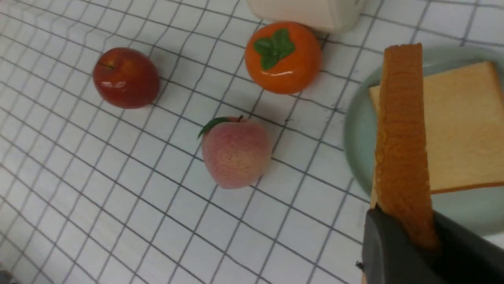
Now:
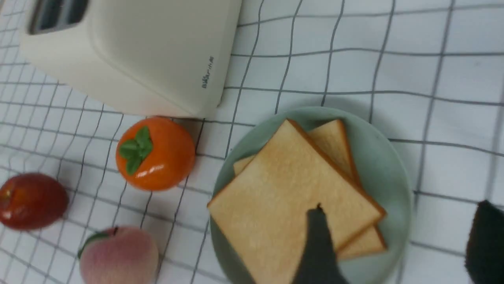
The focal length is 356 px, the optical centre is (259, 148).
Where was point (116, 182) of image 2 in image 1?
[219, 80]
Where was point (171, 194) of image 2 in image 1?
[283, 101]
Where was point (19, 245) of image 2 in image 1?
[95, 122]
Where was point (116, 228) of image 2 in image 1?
[241, 117]
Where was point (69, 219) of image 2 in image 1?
[160, 106]
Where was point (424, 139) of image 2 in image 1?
out of view
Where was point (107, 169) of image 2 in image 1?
[208, 65]
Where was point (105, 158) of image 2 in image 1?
[207, 54]
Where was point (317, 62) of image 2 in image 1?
[459, 12]
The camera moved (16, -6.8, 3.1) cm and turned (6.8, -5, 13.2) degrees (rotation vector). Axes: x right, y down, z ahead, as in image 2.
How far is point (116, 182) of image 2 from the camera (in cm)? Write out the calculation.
Same point in image 1: (219, 80)
Lens distortion: small
Without the rotation = (219, 80) rotated by (-6.8, 5, -13.2) degrees = (241, 130)
Disparity in x = 241 - 116 = 125 px
Pixels from centre = 241 - 259 = -18 px
Depth = (focal length · move right - pixels from centre · move ahead) / disparity = (356 · 16 - (-18) · 3.1) / 125 = (5696 - (-55.8)) / 125 = 5751.8 / 125 = 46.0 cm
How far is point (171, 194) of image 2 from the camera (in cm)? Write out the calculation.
Same point in image 1: (283, 101)
Lens distortion: small
Without the rotation = (283, 101) rotated by (-6.8, 5, -13.2) degrees = (307, 135)
Disparity in x = 307 - 171 = 136 px
Pixels from centre = 307 - 259 = 48 px
Depth = (focal length · move right - pixels from centre · move ahead) / disparity = (356 · 16 - 48 · 3.1) / 136 = (5696 - 148.8) / 136 = 5547.2 / 136 = 40.8 cm
